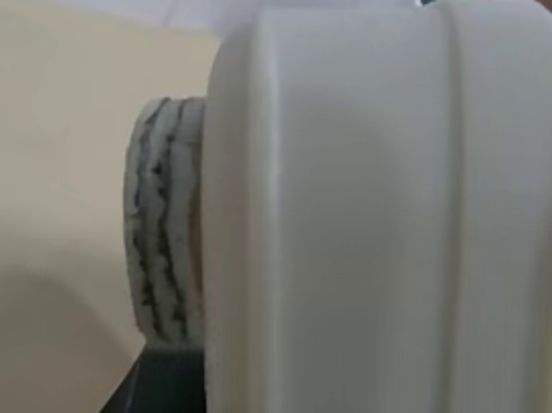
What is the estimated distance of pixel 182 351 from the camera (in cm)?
7.7

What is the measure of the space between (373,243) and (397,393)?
0.45 inches

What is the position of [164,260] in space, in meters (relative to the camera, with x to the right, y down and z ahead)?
(-0.010, 0.005, 0.072)

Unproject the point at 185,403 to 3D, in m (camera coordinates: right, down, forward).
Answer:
(-0.008, 0.018, 0.071)

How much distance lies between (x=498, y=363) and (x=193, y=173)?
0.101 feet

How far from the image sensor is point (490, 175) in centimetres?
6.0

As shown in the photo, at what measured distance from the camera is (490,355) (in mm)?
59

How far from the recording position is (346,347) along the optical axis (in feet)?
0.19

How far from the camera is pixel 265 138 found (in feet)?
0.20

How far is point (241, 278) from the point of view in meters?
0.06

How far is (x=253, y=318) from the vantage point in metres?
0.06

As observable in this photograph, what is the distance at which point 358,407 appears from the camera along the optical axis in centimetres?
5.9

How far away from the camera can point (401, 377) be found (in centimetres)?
5.9

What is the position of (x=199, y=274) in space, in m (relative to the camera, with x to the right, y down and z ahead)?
(-0.007, 0.006, 0.072)

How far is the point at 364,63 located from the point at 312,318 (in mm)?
21
